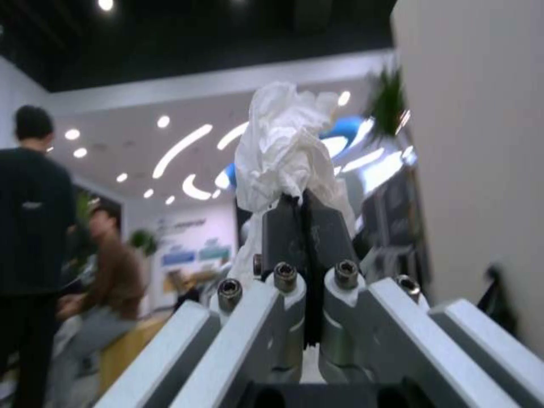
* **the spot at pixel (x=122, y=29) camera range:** 3.52 meters
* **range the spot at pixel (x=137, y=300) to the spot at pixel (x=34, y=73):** 2.88 meters
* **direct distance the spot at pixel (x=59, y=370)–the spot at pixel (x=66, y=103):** 2.97 meters
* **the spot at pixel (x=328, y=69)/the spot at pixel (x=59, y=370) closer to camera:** the spot at pixel (x=59, y=370)
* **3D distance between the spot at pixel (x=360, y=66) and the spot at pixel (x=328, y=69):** 0.48 meters
